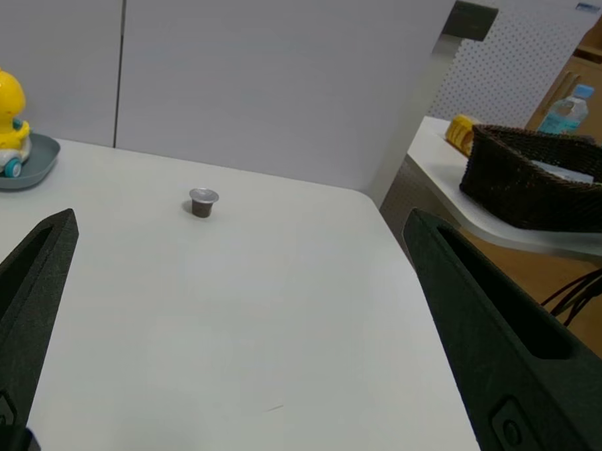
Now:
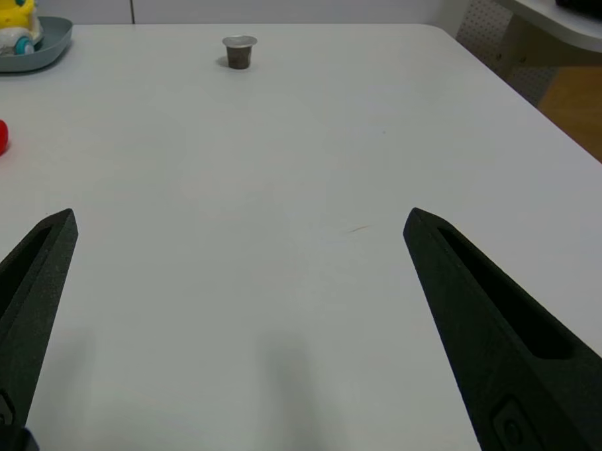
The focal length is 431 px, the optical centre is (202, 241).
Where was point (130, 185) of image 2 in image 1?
[92, 335]
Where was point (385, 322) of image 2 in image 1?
out of view
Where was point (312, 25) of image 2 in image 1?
[268, 176]
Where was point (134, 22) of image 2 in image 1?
[115, 146]
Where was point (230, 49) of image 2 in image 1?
[195, 202]
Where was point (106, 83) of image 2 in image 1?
[82, 215]
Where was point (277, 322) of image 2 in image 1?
out of view
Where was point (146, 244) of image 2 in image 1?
[99, 403]
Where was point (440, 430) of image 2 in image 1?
out of view
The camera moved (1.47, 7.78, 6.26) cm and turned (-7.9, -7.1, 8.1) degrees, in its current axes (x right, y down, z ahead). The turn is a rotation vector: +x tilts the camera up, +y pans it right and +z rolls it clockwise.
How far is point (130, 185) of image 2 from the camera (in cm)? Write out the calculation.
Same point in image 1: (92, 335)
Lens distortion: small
Corrected for the turn = (92, 335) rotated by (7.9, 7.1, -8.1) degrees = (159, 283)
Disparity in y = 283 - 185 = 98 px
Pixels from centre = 283 - 241 = 42 px
Depth = (focal length * move down - pixels from centre * move ahead) / disparity = (431 * 7.78 - 42 * 6.26) / 98 = (3353.18 - 262.92) / 98 = 3090.26 / 98 = 31.5 cm
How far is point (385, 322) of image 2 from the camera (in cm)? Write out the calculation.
Same point in image 1: out of view, so can't triangulate
Depth by eye: about 21.9 cm
